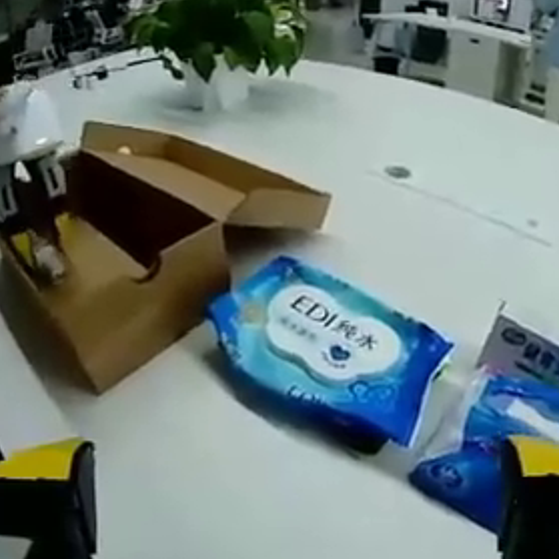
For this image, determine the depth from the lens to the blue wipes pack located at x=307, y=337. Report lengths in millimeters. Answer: 311 mm from the camera.
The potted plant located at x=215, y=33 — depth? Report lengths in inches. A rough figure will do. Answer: I'd say 28 in.
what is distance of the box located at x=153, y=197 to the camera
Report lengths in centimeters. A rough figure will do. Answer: 40 cm, roughly.
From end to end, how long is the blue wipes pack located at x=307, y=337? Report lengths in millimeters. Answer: I make the blue wipes pack located at x=307, y=337 about 172 mm.
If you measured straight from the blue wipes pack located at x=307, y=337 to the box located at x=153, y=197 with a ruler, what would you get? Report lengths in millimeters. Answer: Around 215 mm, point to point.
